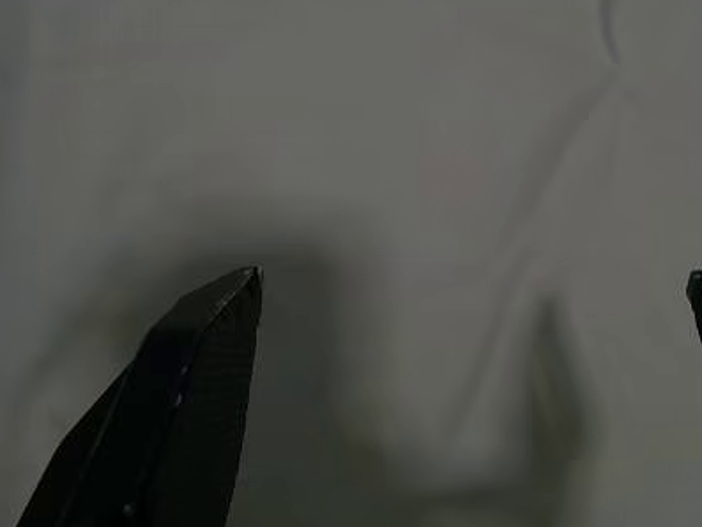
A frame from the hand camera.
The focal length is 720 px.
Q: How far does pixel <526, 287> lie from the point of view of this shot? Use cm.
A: Roughly 17.5 cm.
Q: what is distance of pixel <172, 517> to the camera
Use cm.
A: Roughly 7.7 cm.
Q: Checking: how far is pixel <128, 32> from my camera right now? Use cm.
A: Roughly 18.9 cm.
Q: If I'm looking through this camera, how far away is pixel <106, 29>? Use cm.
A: Roughly 18.9 cm.
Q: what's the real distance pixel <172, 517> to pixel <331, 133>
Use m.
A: Roughly 0.126 m.
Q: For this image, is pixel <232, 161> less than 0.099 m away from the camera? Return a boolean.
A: False
